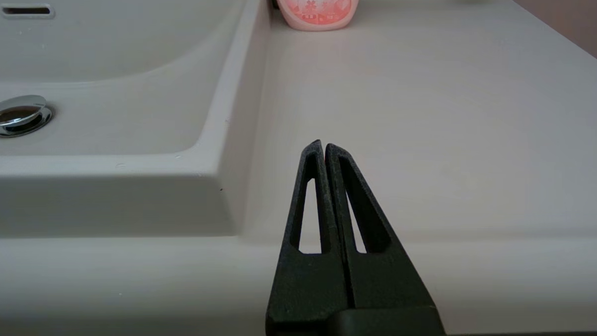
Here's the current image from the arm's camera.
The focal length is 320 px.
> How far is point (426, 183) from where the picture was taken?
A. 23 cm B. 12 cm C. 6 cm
A
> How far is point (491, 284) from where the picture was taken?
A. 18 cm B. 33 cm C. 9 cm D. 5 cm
A
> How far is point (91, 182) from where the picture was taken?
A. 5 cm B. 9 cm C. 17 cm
C
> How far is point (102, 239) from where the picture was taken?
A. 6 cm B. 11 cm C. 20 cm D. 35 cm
C
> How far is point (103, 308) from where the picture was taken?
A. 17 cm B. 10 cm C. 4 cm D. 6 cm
A
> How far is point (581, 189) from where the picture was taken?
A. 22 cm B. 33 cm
A
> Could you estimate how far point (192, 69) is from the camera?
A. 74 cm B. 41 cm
B
